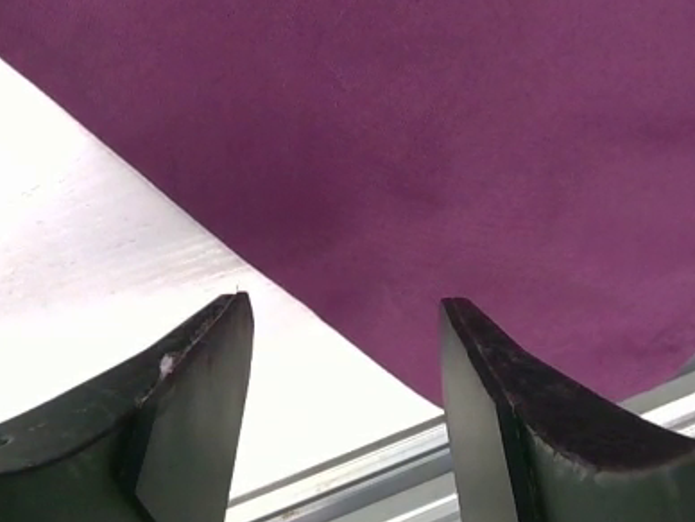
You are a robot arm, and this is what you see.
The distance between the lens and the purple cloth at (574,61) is 0.169 m.
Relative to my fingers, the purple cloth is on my right.
